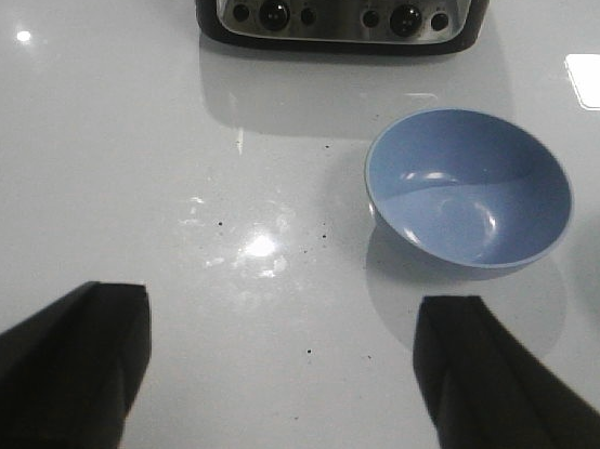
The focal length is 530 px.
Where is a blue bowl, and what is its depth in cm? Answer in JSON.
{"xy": [467, 192], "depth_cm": 40.6}
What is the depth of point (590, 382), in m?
0.326
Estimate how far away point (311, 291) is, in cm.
36.0
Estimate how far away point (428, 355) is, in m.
0.100
